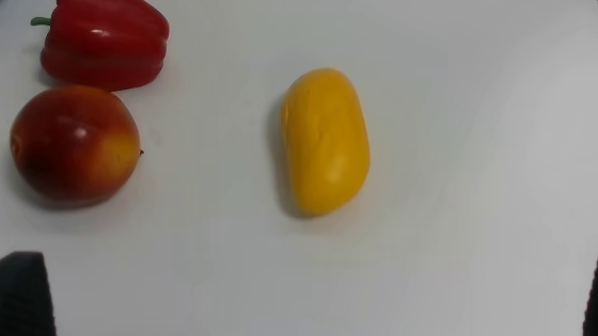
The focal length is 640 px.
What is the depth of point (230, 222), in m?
0.439
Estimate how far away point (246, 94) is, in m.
0.516
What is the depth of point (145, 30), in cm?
47.9
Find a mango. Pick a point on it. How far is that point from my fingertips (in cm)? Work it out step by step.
Where the fingertips would meet: pixel (334, 301), depth ≈ 12.0 cm
Mango: pixel (325, 140), depth ≈ 43.0 cm
Forward = object depth - fingertip depth = 43.0 - 12.0 = 31.0 cm
Right of the fingertips ≈ 0.6 cm
Down from the fingertips ≈ -2.8 cm
Straight-line distance = √(forward² + right² + down²) = √(31.0² + 0.6² + (-2.8)²) = 31.1 cm
